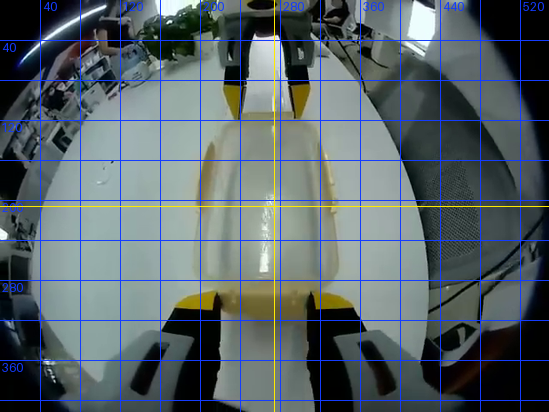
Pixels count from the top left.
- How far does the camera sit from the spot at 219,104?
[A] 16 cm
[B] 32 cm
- B
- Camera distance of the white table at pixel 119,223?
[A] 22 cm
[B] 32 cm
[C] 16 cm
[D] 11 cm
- A
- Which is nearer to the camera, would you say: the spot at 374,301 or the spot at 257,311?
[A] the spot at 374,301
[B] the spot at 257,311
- B
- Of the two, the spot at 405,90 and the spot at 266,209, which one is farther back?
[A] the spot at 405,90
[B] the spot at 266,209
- A
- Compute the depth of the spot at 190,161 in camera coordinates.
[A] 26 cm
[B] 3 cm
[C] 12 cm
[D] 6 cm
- A
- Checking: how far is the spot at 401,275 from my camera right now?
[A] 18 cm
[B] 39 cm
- A
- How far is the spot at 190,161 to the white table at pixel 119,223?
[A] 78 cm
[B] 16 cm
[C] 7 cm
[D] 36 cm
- B
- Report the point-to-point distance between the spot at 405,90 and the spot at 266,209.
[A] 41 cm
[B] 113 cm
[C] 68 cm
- A
